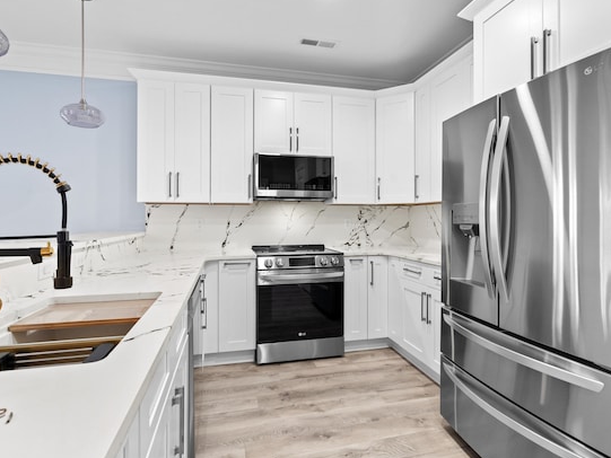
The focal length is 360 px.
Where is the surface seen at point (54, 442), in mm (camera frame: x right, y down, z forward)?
(-344, 293, 497)

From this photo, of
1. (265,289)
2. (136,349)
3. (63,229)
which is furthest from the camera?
(265,289)

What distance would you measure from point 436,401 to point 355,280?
1.16 metres

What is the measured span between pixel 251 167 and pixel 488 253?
7.23ft

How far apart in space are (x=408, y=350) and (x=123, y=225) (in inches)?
110

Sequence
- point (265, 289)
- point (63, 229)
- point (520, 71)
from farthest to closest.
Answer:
point (265, 289), point (520, 71), point (63, 229)

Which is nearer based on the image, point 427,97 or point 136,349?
point 136,349

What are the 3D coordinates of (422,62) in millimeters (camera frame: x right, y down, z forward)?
(1124, -1596, 3419)

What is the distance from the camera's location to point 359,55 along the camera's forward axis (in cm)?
327

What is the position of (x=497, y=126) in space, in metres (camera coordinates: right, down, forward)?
(0.83, -0.44, 1.55)

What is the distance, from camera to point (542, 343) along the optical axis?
4.41 ft

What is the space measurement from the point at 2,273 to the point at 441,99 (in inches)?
117

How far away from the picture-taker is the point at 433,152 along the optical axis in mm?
3000

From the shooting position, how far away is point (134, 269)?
7.30ft

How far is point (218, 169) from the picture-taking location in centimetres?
317

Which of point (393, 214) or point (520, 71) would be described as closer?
point (520, 71)

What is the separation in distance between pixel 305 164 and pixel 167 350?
242 centimetres

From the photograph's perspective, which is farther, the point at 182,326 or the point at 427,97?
the point at 427,97

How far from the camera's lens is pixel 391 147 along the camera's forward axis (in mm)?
3400

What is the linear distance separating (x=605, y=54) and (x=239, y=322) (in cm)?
275

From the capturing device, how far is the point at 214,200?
3.18 m

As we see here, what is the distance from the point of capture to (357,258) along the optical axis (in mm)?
3228

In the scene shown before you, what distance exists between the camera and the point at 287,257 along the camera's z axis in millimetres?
2984
